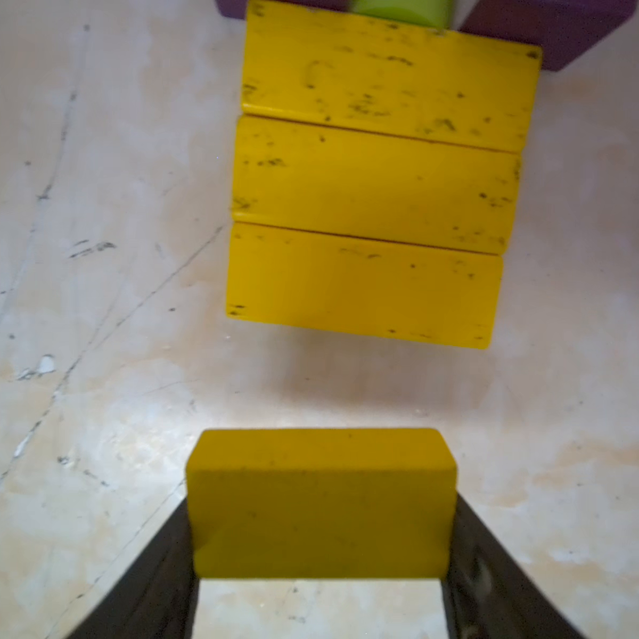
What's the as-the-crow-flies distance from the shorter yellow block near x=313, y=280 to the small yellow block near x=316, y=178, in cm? approximately 3.1 centimeters
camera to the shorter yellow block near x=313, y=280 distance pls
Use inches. approximately 4.8 inches
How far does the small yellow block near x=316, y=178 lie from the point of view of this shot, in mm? approximately 117 millimeters
